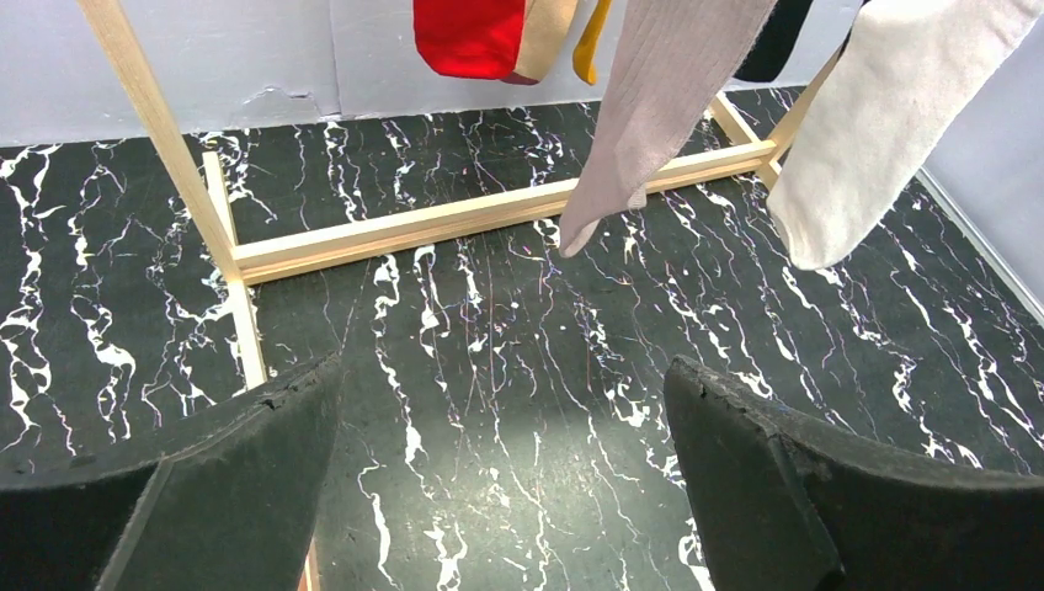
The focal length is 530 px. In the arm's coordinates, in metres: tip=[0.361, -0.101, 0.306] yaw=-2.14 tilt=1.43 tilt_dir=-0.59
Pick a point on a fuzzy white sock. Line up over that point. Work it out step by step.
Fuzzy white sock: at (930, 46)
Where the gripper would land: (435, 526)
Offset right in the image ≈ 0.199 m
Offset up in the image ≈ 0.171 m
Image right, in the arm's axes = (cos(yaw), sin(yaw)) = (cos(-2.14), sin(-2.14)) = (-0.539, -0.842)
Image up, in the arm's axes = (-sin(yaw), cos(yaw)) = (0.842, -0.539)
Move = offset right × image right + offset up × image up = 0.199 × (-0.539, -0.842) + 0.171 × (0.842, -0.539) = (0.037, -0.260) m
Target = tip + move = (0.361, -0.101) + (0.037, -0.260) = (0.398, -0.361) m
Length of the move = √(0.037² + (-0.260)²) = 0.263 m
Lined up before the move (within 0.02 m)? 0.263 ≥ 0.02, so no
